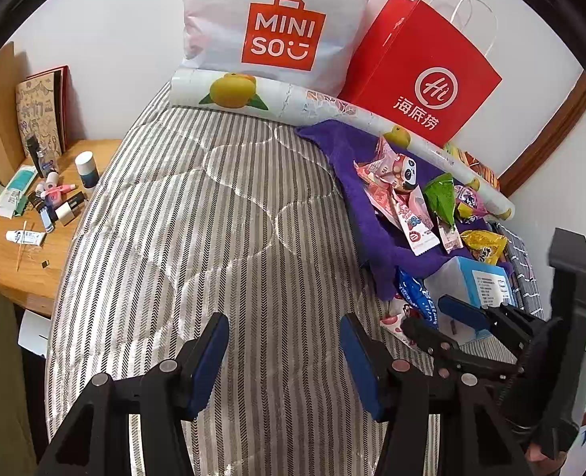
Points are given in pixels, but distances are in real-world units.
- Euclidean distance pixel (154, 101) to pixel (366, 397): 15.0 in.
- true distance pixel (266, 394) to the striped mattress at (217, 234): 5.1 in.
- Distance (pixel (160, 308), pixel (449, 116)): 20.0 in.
